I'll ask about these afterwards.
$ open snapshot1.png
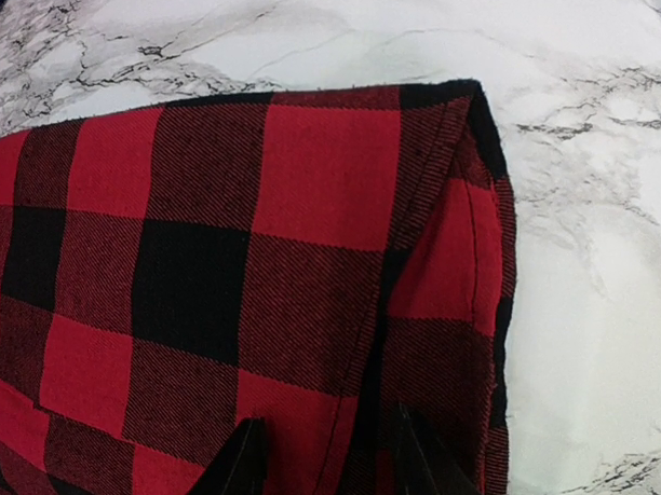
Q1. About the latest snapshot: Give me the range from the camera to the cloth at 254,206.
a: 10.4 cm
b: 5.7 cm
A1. a

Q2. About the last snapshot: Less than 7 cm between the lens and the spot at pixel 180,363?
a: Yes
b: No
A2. b

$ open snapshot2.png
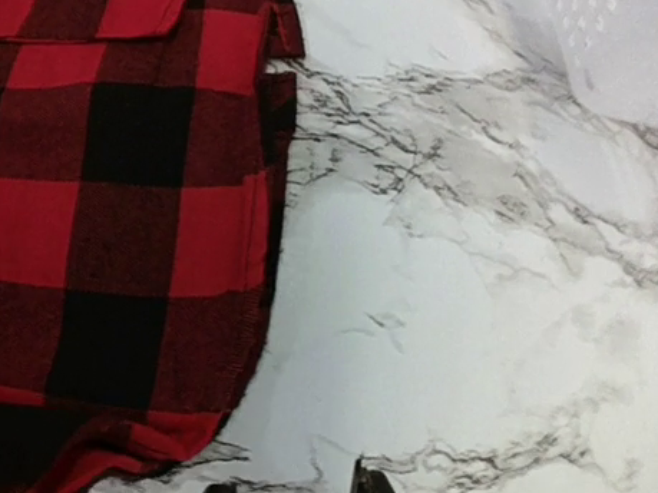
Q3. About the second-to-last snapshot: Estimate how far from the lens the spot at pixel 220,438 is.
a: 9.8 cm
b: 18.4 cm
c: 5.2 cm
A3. a

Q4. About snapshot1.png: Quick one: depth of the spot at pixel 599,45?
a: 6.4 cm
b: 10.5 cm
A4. b

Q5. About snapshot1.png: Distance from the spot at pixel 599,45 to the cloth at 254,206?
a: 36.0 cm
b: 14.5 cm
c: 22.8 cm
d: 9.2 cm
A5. b

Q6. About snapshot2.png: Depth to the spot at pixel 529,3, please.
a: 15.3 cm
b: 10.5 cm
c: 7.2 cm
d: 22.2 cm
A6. d

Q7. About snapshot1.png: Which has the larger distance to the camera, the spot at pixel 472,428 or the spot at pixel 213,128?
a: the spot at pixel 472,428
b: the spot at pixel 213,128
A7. b

